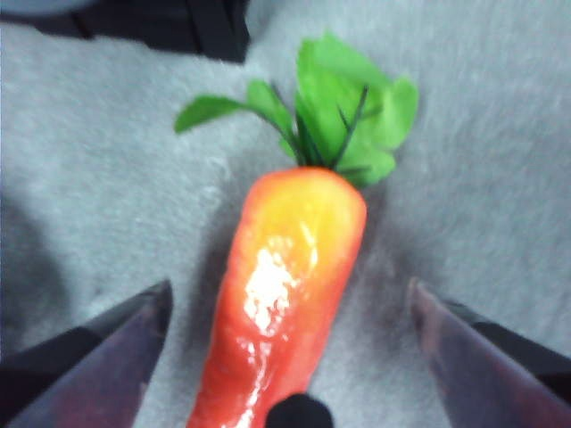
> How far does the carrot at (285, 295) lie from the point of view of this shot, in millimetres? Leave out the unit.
116
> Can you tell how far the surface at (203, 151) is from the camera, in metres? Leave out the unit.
0.165
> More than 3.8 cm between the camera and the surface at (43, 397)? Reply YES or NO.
YES
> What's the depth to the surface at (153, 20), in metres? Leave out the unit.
0.159
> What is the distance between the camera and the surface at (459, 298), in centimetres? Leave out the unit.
14.3
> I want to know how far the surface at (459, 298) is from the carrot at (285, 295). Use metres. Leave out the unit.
0.067
